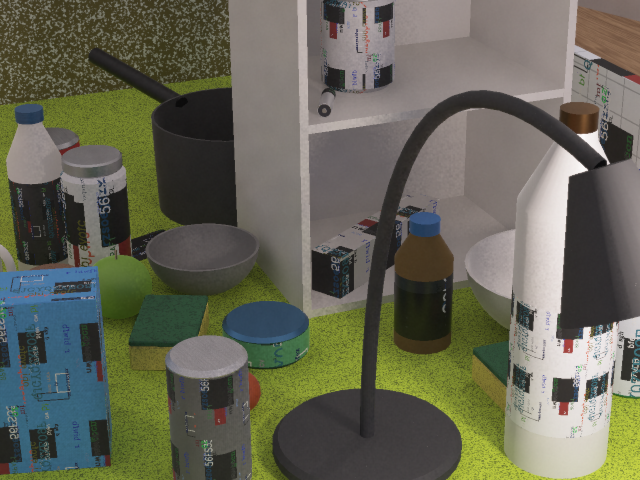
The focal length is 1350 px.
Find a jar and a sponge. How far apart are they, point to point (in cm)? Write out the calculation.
Jar: pixel (95, 204), depth ≈ 140.4 cm
Sponge: pixel (165, 328), depth ≈ 130.4 cm
Gap across the image ≈ 14.9 cm
Depth gap = 140.4 − 130.4 = 10.0 cm
Distance = √(gap across the image² + depth gap²) = √(14.9² + 10.0²) = 17.9 cm
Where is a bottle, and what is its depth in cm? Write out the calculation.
Position in the image: (36, 192)
Opposite edges: (9, 189), (60, 183)
Apparent size = √((60 − 9)² + (189 − 183)²) = 51 px
Actual size ≈ 5.4 cm
Distance = focal length × actual size / apparent size = 1350 × 5.4 / 51 = 142.9 cm
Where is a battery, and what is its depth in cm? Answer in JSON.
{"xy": [326, 102], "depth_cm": 132.2}
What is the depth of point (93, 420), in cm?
112.8
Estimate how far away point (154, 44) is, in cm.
207.5
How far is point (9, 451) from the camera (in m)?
1.131
